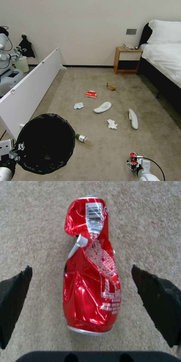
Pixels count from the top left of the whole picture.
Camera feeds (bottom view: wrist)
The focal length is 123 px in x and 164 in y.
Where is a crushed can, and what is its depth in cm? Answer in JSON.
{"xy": [90, 269], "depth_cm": 12.3}
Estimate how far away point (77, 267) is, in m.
0.125
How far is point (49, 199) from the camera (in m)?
0.213
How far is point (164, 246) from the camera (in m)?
0.192
